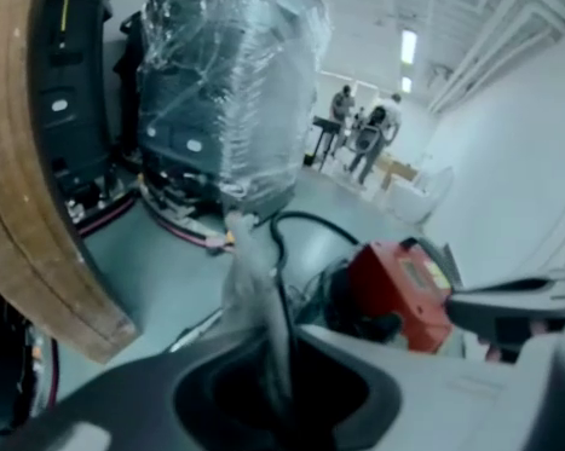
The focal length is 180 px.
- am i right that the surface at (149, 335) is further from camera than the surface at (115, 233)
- No
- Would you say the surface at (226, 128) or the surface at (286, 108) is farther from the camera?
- The surface at (286, 108)
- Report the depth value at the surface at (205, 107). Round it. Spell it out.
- Forty-seven centimetres
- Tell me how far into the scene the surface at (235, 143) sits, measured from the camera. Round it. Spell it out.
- Fifty-three centimetres
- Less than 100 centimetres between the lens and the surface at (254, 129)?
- Yes
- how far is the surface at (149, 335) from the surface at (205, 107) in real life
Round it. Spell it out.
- Sixty-eight centimetres
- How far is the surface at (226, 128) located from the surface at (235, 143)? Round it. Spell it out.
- Five centimetres
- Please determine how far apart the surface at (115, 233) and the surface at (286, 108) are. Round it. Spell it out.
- Eighty-five centimetres
